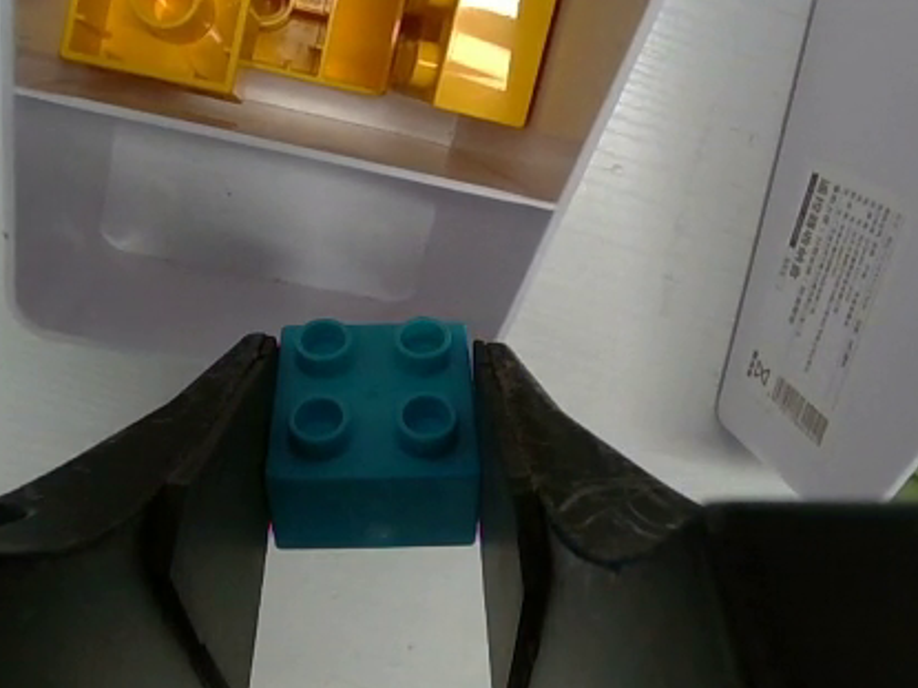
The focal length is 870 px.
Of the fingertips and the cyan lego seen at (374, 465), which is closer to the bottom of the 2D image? the cyan lego seen at (374, 465)
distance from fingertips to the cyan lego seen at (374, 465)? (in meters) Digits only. 0.025
